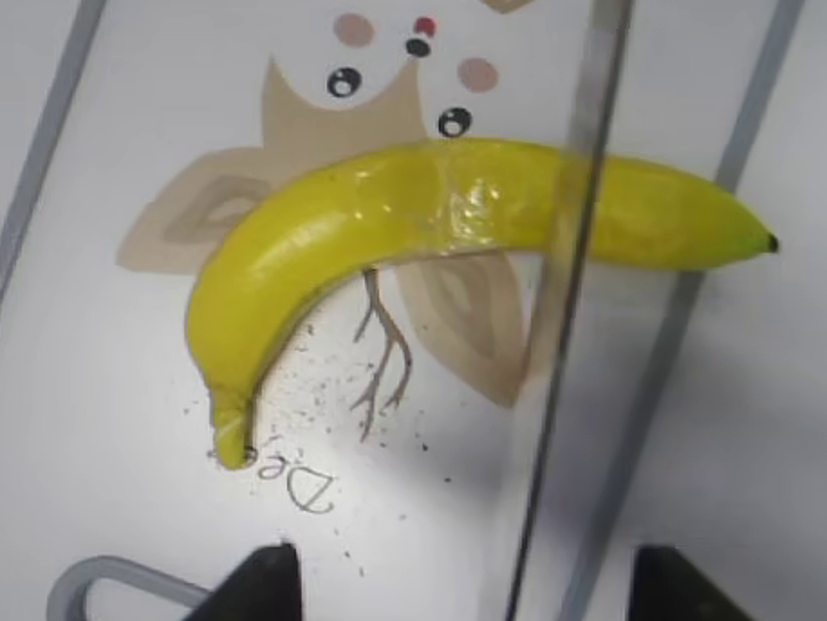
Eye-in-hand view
Q: To push the banana at pixel (446,197) away from the blade at pixel (571,228), should I put my hand on the left or right side of the banana at pixel (446,197), as seen from the camera?
a) left b) right
A: b)
Q: If you stood where the camera is, facing the same way, which way, right or left, would you turn your head to look straight at the blade at pixel (571,228)?
a) left b) right
A: b)
